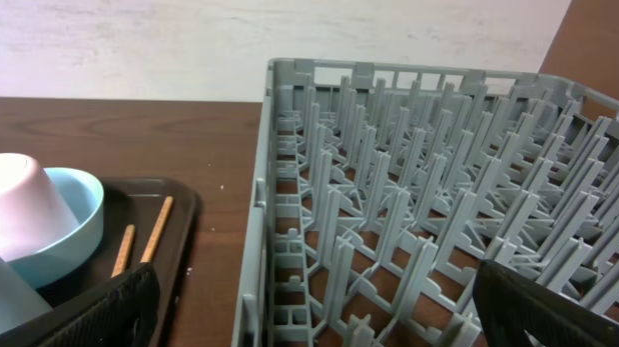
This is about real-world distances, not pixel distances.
The distance of pixel (595, 33) from pixel (591, 124) is about 6.8 in.
Pixel (285, 267) sits 11.0 in from the camera.
Pixel (294, 114) has a depth from the camera of 20.4 in.
